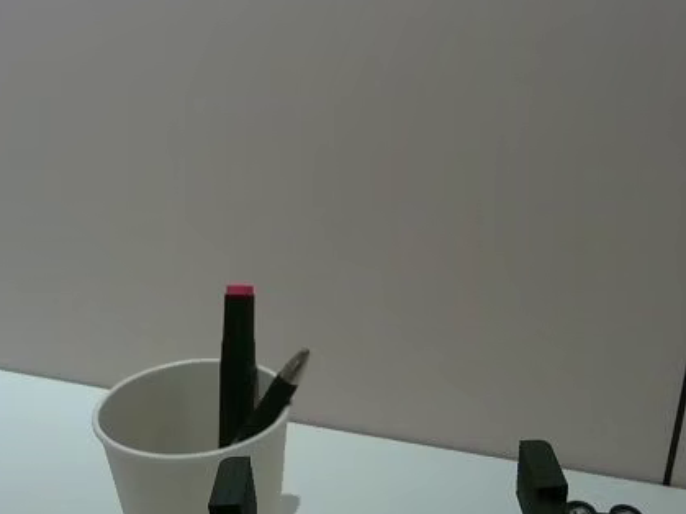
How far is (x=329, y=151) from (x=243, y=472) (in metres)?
0.28

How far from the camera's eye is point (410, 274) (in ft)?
1.37

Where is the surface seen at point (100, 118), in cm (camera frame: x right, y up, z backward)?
(-16.8, 9.6, -45.9)

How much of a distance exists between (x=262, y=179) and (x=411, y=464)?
0.21m

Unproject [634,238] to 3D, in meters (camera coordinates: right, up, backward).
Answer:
(0.167, 0.011, -0.363)

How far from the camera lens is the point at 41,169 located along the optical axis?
1.602ft

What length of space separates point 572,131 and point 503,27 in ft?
0.23

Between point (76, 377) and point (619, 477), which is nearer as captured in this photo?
point (619, 477)

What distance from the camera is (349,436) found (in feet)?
1.51

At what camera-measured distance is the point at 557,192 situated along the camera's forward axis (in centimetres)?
37.0

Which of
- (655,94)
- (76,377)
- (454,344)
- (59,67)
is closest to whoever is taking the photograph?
(655,94)

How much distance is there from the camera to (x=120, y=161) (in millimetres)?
464

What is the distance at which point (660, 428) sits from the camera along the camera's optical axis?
15.45 inches

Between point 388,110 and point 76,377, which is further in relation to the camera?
point 76,377

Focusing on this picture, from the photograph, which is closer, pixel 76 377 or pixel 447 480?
pixel 447 480

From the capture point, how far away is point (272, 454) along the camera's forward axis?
0.939 ft

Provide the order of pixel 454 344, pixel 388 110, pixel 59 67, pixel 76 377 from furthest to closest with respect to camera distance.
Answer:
pixel 76 377 → pixel 59 67 → pixel 454 344 → pixel 388 110

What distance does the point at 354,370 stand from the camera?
0.45m

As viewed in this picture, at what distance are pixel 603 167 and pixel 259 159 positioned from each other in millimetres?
213

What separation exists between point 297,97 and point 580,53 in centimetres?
16.8

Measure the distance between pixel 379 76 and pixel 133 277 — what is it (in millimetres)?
243

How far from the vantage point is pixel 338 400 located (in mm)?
465

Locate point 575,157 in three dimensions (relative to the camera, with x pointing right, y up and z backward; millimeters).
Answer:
(132, 56, -361)
